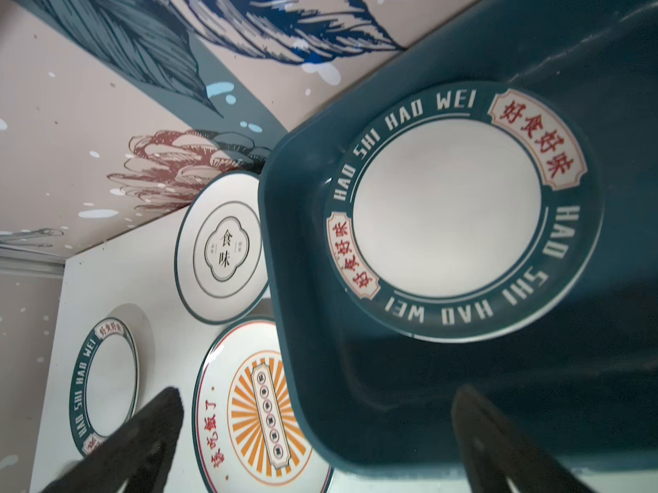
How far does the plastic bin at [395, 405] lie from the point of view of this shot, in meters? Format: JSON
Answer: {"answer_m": 0.223}
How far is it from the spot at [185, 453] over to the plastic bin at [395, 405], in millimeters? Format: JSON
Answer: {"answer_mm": 271}
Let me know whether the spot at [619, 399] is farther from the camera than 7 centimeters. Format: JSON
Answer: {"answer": true}
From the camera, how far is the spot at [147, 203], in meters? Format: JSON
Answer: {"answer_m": 0.430}
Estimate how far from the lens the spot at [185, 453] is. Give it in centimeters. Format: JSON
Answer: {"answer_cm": 32.6}
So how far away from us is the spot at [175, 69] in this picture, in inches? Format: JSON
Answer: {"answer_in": 9.4}
